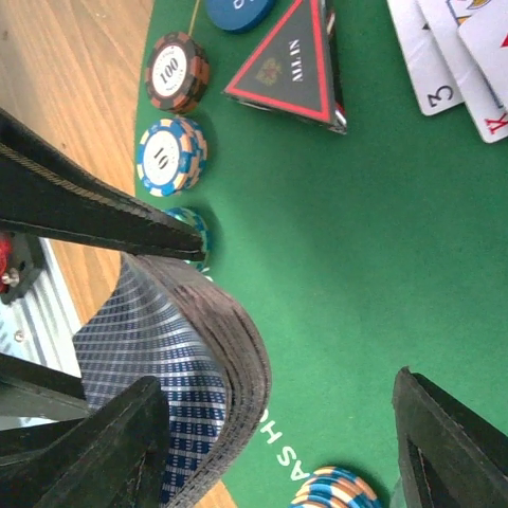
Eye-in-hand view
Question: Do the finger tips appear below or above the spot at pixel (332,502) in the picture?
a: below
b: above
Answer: b

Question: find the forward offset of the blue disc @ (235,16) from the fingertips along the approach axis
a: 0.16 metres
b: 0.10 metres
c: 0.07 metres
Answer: a

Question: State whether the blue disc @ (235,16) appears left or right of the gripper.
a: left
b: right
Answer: a

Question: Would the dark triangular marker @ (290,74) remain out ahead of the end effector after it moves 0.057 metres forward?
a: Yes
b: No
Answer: a

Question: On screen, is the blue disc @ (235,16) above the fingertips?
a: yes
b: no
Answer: a

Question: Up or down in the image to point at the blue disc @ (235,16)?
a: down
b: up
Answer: b

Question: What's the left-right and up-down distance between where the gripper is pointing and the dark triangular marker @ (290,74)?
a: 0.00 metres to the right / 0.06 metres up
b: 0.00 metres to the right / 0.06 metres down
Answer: a

